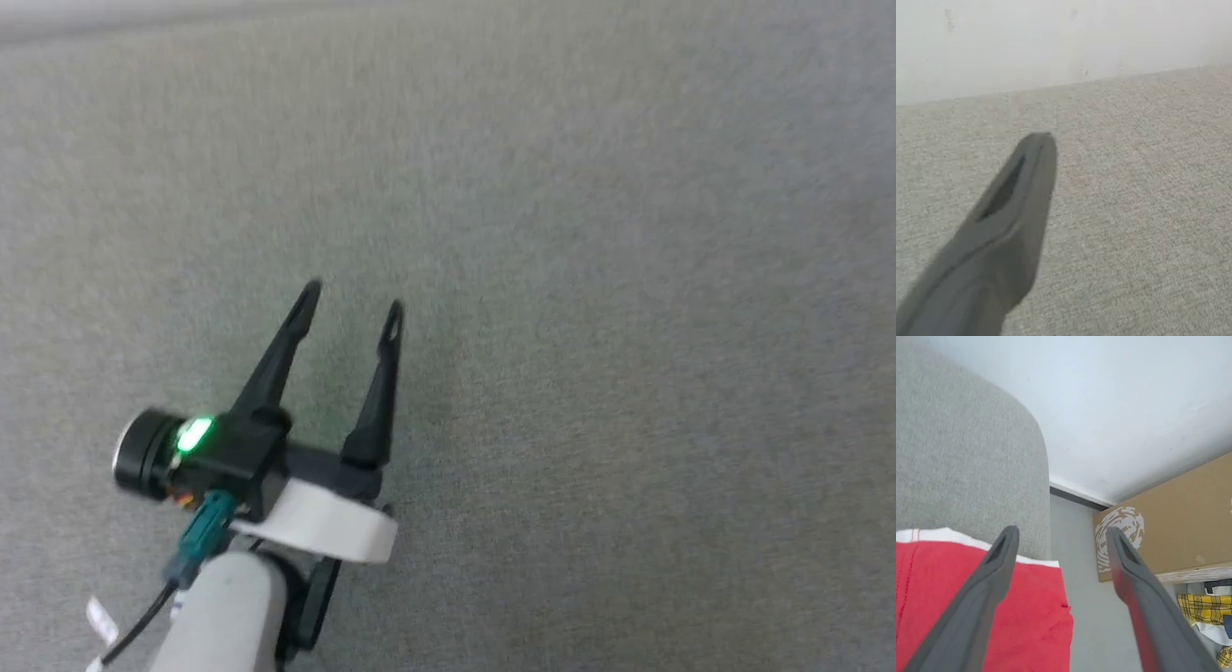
Operator: Checking: how far is the surface at column 902, row 237 from my camera right now? I need it in millimetres.
Robot: 224 mm
Operator: Is the surface at column 1186, row 245 nearer than 100 mm to the camera or not? Reply YES or NO.
Robot: NO
Operator: What is the distance between the camera and the surface at column 1120, row 286? I need it in millimetres.
Robot: 196 mm
Operator: Work out which of the surface at column 1071, row 27 and the surface at column 1211, row 267 is closer to the camera.
Robot: the surface at column 1211, row 267
